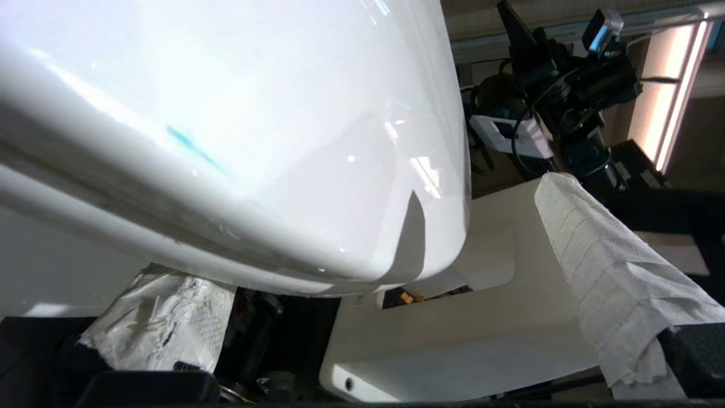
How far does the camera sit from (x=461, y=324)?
283mm

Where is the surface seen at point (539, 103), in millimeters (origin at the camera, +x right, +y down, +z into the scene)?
(239, -142, 497)

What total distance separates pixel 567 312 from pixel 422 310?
0.12 m

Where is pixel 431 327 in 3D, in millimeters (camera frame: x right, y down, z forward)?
(56, 99, 303)

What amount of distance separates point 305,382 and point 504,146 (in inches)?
16.37

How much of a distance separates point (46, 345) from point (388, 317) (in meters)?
0.51

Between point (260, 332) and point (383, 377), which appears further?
point (260, 332)

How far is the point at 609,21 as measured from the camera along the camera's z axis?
42.1 cm

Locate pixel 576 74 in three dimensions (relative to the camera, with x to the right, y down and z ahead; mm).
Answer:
(278, -174, 475)

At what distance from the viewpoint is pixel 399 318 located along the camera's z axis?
1.094ft

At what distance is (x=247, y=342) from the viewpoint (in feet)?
1.82

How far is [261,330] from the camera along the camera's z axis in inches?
23.28

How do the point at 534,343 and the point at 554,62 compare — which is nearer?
the point at 534,343

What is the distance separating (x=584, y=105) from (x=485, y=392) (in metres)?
0.39

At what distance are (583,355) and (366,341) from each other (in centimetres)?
17.9

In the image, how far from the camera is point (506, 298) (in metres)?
0.27

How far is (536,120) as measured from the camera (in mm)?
512

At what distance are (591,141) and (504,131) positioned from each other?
121 mm

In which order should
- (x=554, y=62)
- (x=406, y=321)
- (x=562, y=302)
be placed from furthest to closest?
(x=554, y=62), (x=406, y=321), (x=562, y=302)

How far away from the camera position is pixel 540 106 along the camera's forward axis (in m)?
0.50

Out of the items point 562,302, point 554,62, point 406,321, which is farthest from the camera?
point 554,62

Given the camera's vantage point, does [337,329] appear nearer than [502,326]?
No

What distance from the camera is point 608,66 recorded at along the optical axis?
1.500 feet
